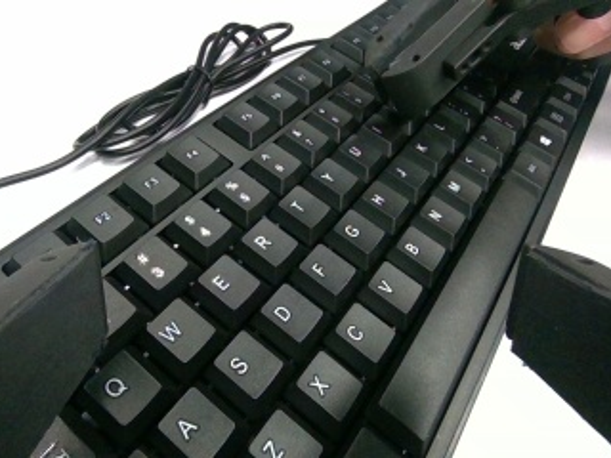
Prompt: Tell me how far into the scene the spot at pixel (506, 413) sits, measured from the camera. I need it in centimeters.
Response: Around 13.2 cm

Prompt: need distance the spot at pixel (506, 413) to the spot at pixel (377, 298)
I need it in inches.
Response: Around 2.1 in

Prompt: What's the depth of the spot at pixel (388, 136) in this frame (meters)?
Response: Around 0.171 m

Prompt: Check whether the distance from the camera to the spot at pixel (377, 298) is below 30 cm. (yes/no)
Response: Yes

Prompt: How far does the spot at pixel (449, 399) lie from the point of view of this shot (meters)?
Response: Around 0.117 m

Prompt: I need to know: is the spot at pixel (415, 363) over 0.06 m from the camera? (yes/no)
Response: Yes

